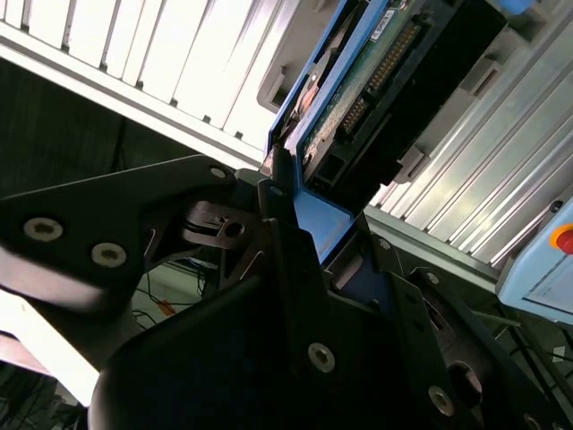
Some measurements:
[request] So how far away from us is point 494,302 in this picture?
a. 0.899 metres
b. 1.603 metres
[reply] b.
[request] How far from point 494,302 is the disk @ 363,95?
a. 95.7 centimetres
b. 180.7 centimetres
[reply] b.
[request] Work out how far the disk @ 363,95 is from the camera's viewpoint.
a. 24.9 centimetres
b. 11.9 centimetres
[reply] b.
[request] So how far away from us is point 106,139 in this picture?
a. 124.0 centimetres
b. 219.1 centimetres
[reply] a.
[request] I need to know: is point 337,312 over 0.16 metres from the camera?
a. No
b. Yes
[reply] a.
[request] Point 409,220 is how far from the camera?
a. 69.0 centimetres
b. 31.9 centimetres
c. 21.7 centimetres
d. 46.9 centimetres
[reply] d.
